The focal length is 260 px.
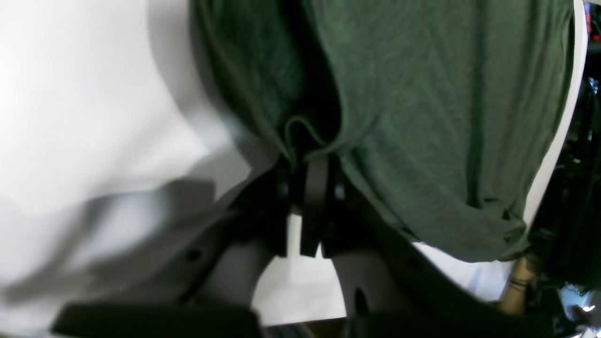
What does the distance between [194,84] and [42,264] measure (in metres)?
0.086

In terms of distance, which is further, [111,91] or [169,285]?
[111,91]

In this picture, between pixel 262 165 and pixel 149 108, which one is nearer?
pixel 149 108

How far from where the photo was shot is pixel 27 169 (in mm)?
80

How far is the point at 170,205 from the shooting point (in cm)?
11.1

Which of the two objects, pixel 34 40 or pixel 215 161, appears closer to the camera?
pixel 34 40

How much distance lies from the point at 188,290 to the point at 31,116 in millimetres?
77

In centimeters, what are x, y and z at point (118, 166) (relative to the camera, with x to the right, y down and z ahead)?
(-7.0, -0.2, 9.5)

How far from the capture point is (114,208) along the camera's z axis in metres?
0.099

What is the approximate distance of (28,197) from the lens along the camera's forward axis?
0.271 feet

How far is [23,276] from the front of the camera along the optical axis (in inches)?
3.47

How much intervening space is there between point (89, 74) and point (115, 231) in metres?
0.060

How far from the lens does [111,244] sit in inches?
4.04

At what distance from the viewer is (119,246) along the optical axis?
104 mm

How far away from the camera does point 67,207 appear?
0.090 metres

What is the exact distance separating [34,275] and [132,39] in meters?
0.091

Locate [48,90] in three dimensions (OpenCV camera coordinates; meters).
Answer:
(-0.079, -0.025, 0.077)

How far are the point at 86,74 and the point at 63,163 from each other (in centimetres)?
3.1

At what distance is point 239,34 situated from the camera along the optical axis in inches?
3.85

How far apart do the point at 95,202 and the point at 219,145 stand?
0.167 ft

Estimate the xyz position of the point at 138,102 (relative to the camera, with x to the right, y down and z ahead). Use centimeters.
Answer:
(-6.1, -2.5, 9.3)
